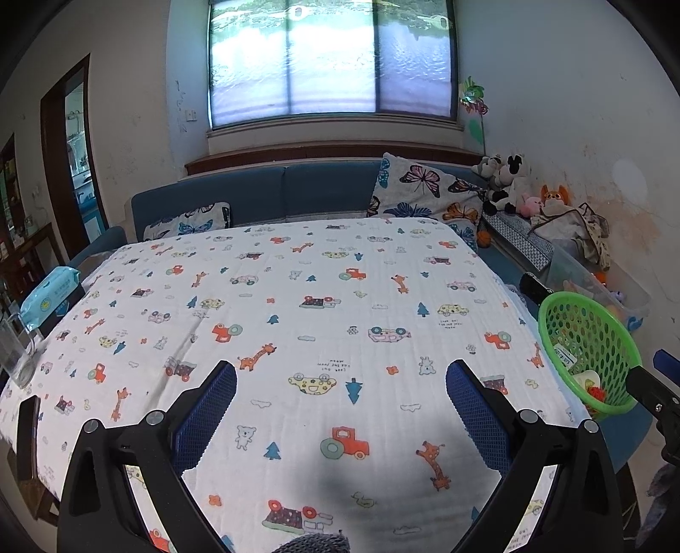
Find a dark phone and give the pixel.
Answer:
(27, 434)

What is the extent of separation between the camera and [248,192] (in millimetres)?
1267

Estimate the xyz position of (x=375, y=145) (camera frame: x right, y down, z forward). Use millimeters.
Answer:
(220, -884, 1423)

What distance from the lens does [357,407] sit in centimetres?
24.2

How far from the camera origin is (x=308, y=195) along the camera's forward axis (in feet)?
4.202

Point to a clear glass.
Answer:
[15,353]

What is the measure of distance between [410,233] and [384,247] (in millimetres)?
104

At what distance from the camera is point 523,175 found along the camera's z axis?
1014 millimetres

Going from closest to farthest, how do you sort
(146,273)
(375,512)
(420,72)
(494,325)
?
(375,512), (494,325), (146,273), (420,72)

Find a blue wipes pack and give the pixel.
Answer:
[51,293]

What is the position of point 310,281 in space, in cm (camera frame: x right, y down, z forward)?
(-4.7, -1.3, 42.3)

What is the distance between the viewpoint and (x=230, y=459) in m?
0.190

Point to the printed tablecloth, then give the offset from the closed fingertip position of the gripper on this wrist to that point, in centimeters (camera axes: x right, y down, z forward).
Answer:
[297, 306], offset (-5.9, -1.1, 24.2)

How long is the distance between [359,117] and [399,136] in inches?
13.45

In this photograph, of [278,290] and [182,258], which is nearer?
[278,290]

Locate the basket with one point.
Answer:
(595, 336)

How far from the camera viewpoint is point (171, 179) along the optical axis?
1306 millimetres

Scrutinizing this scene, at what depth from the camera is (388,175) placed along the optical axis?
1178 mm

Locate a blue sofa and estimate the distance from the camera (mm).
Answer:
(323,191), 1273 mm

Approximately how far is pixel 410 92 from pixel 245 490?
7.682 feet

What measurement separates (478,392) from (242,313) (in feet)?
1.119

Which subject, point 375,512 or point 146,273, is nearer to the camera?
point 375,512

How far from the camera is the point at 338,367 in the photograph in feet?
0.930
